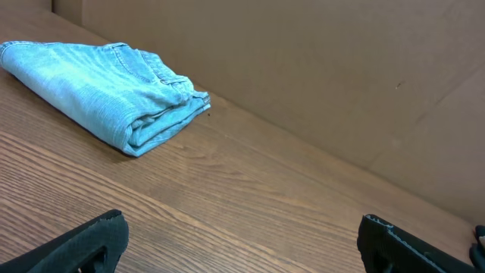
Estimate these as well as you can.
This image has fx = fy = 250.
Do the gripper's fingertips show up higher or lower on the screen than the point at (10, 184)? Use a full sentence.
The gripper's fingertips are lower in the shot.
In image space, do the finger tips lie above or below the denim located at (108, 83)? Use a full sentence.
In the camera image, the finger tips are below the denim located at (108, 83).
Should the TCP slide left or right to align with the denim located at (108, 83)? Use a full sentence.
In this image, the denim located at (108, 83) sits on the gripper's left.
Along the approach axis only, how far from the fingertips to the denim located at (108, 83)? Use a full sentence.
In the pointing direction, the distance still to close between the jaws and the denim located at (108, 83) is 25.6 centimetres.
